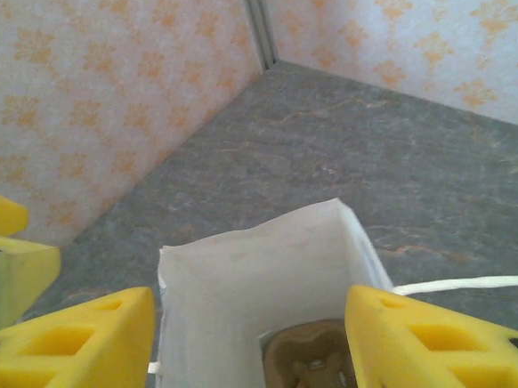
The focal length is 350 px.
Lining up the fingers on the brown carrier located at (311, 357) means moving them 6.9 cm to the right and 27.3 cm down.
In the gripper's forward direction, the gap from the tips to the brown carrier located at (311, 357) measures 18.1 cm.
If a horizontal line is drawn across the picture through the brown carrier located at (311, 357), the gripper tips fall above it.
